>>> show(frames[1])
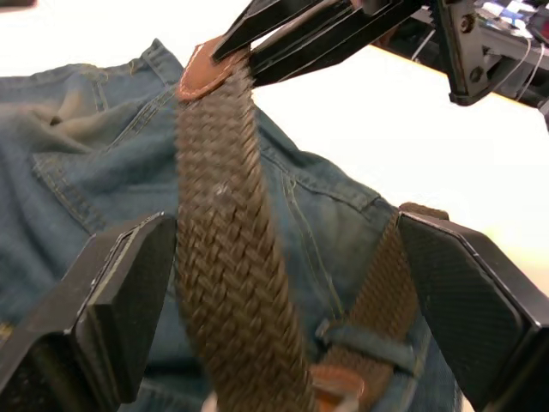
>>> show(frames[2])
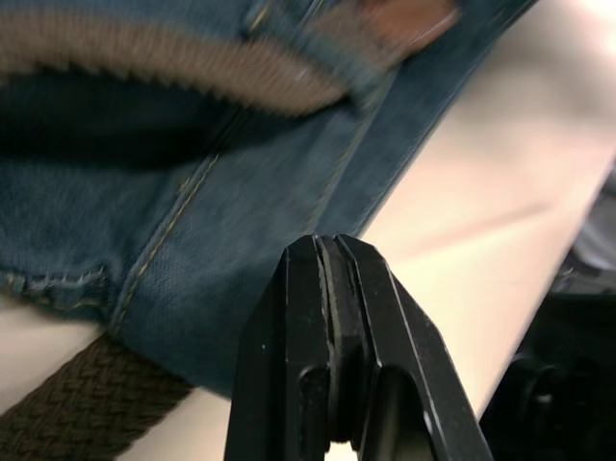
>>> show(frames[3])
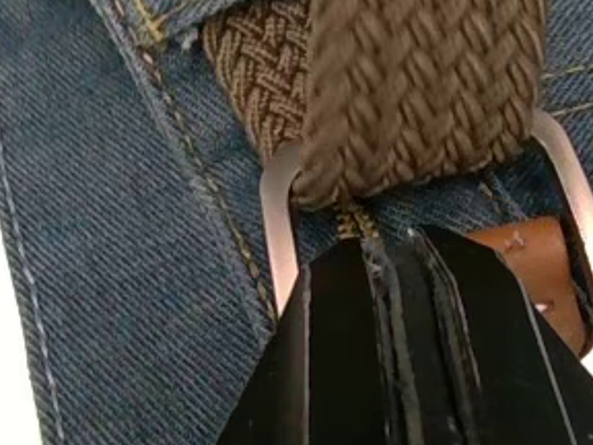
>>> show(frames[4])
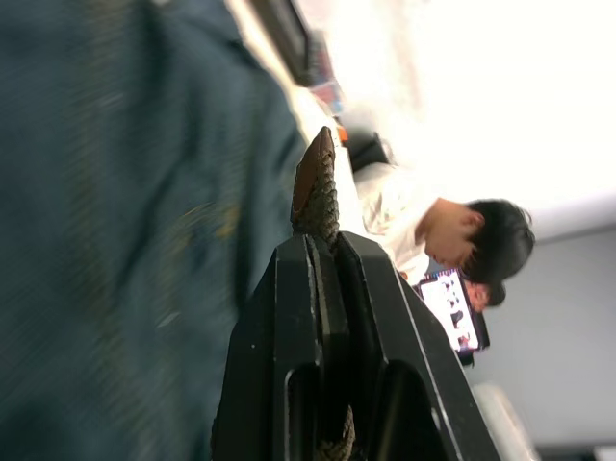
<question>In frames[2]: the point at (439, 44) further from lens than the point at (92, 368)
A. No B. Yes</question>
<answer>B</answer>
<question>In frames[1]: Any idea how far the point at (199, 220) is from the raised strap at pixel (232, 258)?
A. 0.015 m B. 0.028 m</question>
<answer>A</answer>
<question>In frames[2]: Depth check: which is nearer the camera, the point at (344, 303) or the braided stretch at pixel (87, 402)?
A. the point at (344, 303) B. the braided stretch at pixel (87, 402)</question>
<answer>A</answer>
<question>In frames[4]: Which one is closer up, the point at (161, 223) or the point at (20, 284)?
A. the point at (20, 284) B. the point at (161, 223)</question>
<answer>A</answer>
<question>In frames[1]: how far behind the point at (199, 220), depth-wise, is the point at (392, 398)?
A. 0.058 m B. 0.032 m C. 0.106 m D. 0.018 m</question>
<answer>A</answer>
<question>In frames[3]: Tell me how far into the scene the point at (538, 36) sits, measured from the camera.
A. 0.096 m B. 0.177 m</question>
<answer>A</answer>
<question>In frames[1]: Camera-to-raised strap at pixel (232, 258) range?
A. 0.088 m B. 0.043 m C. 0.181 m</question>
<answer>A</answer>
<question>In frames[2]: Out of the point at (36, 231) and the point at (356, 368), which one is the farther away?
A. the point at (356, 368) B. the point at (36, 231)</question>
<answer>B</answer>
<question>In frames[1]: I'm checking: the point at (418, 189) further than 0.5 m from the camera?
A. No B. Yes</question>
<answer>A</answer>
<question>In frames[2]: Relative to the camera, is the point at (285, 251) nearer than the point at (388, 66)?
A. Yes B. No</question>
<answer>A</answer>
